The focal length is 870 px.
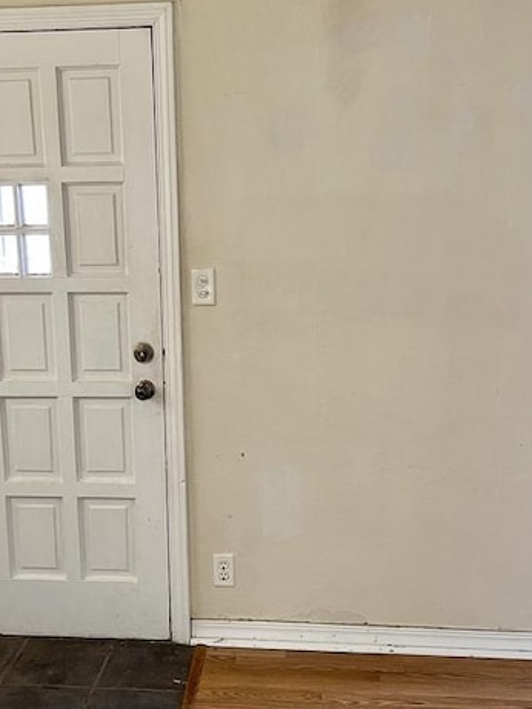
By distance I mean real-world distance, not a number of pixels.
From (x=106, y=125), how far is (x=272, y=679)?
1807 millimetres

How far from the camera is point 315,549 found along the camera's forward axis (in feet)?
9.46

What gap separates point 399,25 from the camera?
2.60 metres

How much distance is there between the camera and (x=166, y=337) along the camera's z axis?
9.12 ft

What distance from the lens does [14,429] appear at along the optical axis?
2.88m

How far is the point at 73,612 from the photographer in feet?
9.74

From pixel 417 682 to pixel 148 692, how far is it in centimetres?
83

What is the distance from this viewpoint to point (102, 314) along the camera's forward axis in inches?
110

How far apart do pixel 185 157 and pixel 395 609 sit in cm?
161

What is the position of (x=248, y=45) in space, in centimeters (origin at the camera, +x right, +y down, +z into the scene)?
(-6, -93, 262)

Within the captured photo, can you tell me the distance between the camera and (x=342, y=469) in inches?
112

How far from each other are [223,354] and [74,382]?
1.65 feet

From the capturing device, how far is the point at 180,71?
2646mm

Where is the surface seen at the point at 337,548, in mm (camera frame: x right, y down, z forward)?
(231, 635, 2880)

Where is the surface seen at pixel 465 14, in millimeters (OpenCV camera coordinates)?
(576, -989, 2585)

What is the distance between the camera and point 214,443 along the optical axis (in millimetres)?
2844

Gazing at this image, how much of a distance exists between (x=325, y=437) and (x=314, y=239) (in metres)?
0.63

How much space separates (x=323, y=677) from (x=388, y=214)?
1.46 m
